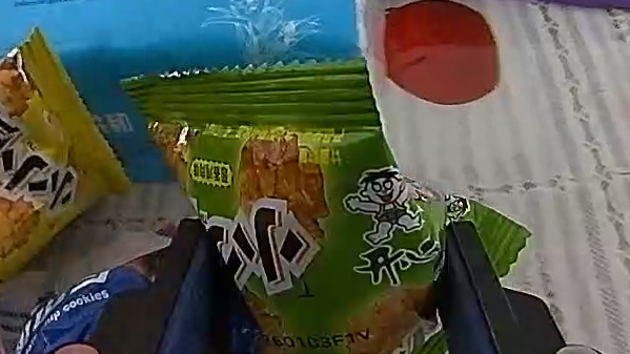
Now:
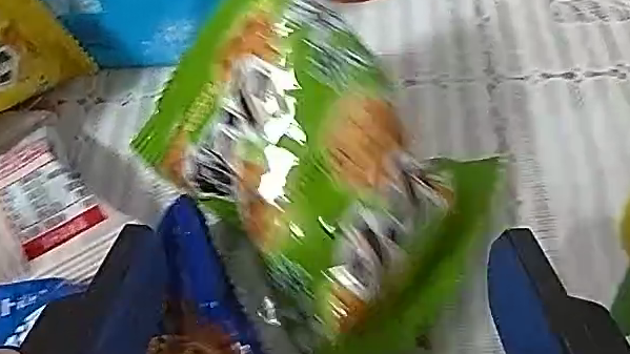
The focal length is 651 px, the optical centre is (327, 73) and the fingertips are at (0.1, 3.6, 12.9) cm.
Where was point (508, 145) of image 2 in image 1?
[628, 242]
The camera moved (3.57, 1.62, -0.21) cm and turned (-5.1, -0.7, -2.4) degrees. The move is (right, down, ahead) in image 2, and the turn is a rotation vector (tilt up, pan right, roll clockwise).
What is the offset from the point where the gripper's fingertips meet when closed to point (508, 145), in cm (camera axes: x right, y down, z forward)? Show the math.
Match in image 1: (628, 242)
Lens distortion: too large to triangulate
Depth by eye ≈ 16.8 cm
Right of the camera = (x − centre x) × depth ÷ focal length = (508 − 327) × 16.8 ÷ 651 = 4.7 cm
Down from the camera = (y − centre y) × depth ÷ focal length = (145 − 73) × 16.8 ÷ 651 = 1.9 cm
From the fingertips = (right, down, depth) − fingertips = (4.7, 1.9, 16.8) − (0.1, 3.6, 12.9) = (4.6, -1.7, 3.9) cm
Between the fingers? no
